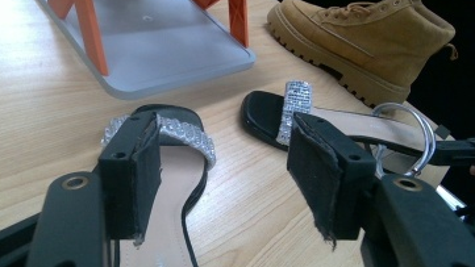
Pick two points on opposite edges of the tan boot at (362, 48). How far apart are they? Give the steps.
Real size: about 16.1 cm
Endpoints: (360, 2), (366, 104)
Apparent size = sqrt((366 - 360)^2 + (104 - 2)^2) = 102 px
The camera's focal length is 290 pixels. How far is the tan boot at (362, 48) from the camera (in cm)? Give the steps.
Depth = focal length * real size / apparent size = 290 * 16.1 / 102 = 45.8 cm
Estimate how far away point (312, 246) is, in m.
0.261
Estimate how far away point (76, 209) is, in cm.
6.4
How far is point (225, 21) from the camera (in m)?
0.507
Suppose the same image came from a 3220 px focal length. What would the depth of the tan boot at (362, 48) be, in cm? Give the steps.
Depth = focal length * real size / apparent size = 3220 * 16.1 / 102 = 508.3 cm
